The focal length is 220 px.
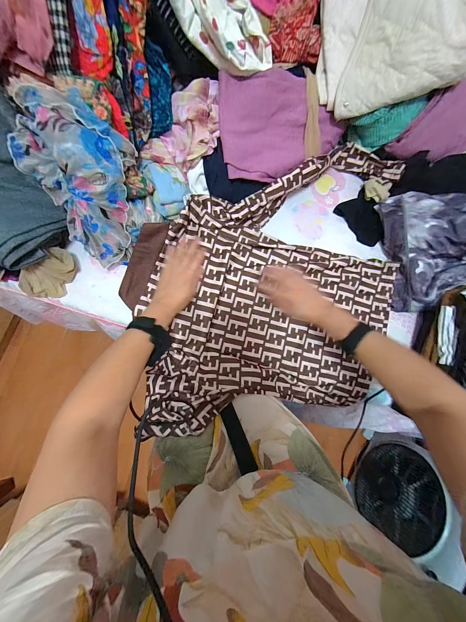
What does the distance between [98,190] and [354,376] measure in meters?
0.661

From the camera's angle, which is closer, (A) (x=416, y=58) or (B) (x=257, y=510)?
(B) (x=257, y=510)

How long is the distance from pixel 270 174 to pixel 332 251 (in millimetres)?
242

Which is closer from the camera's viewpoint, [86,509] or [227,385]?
[86,509]

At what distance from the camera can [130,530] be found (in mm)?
207

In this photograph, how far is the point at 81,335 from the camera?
3.398 feet

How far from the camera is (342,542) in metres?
0.214

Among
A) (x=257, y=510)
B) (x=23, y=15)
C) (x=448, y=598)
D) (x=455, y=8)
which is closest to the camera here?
(x=448, y=598)

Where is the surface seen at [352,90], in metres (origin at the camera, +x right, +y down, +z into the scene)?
(0.256, -0.472, 0.465)

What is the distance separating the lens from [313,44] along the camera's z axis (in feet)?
1.615

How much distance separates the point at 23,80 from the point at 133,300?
1.318 ft

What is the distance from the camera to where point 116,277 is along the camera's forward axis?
508mm

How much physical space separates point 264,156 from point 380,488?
1.212 m

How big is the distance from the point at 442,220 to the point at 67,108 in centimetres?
76.3

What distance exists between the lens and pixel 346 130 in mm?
550

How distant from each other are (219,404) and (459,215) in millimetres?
662

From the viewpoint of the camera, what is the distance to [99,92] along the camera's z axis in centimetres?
36.4

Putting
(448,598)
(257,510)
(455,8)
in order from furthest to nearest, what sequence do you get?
1. (455,8)
2. (257,510)
3. (448,598)

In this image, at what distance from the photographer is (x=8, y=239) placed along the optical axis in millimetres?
391

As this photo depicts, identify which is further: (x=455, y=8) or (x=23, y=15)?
(x=455, y=8)

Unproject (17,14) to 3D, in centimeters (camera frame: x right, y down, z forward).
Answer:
(-30.7, -42.2, 30.8)

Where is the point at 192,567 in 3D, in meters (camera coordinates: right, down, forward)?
(-0.037, 0.235, 0.198)

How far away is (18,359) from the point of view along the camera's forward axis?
37.92 inches
